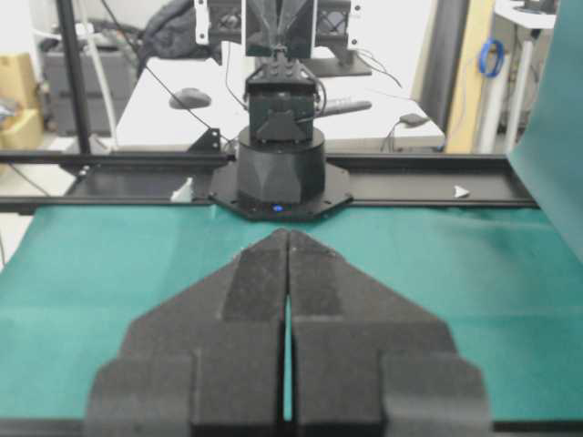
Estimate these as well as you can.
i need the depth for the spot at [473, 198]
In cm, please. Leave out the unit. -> 84.6
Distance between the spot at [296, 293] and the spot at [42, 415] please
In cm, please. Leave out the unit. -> 44.3
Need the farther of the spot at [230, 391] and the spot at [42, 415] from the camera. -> spot at [42, 415]
